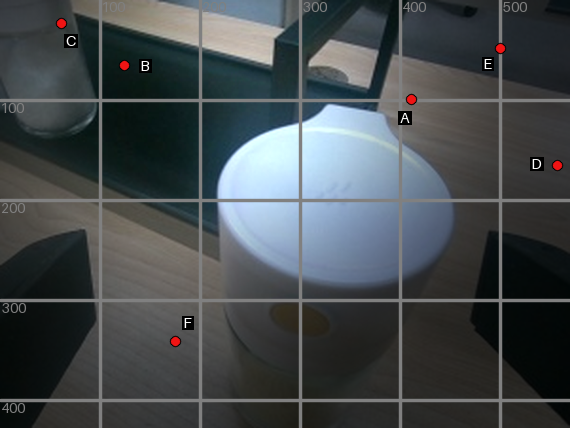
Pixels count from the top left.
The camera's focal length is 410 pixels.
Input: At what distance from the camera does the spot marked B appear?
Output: It's roughly 382 mm from the lens.
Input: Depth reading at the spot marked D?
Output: Somewhere near 347 mm.
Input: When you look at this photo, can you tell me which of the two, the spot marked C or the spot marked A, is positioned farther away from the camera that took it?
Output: The spot marked A is the more distant one.
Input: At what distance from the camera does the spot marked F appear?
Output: Roughly 211 mm from the viewpoint.
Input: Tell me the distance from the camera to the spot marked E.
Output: 2178 mm.
